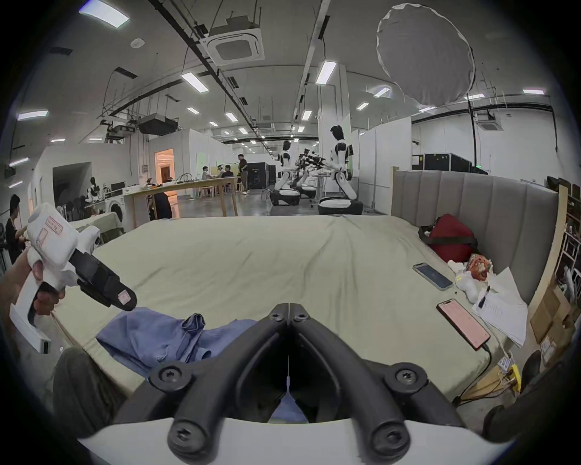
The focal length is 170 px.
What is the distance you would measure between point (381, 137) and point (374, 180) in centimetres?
89.2

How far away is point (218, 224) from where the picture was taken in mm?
999

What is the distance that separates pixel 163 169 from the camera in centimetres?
590.8

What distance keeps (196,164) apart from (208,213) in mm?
4061

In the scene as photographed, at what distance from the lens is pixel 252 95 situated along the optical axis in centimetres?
609.0

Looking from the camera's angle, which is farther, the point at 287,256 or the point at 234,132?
the point at 234,132

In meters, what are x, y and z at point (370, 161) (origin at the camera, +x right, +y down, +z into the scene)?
(1.680, -1.502, 3.178)

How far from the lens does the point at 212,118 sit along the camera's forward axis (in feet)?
21.71

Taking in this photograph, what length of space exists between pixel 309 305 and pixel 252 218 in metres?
0.86

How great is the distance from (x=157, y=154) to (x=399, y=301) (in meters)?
8.84

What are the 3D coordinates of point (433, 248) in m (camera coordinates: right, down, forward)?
(0.610, 0.066, 0.567)

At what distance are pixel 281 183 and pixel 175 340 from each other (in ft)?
12.82

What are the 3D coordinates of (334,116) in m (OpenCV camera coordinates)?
(1.538, -4.030, 4.969)

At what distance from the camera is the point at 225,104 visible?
232.21 inches

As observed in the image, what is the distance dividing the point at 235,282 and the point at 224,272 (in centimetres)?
6.5

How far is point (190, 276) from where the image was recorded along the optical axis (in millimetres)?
451

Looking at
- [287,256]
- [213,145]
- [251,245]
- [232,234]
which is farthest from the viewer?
[213,145]

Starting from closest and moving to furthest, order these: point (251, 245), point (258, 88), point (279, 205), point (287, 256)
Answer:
point (287, 256), point (251, 245), point (279, 205), point (258, 88)

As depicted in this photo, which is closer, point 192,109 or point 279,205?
point 279,205

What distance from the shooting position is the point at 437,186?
0.64 meters

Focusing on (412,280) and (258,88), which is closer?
(412,280)

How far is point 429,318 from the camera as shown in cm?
26.4

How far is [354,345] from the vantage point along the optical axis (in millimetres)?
247
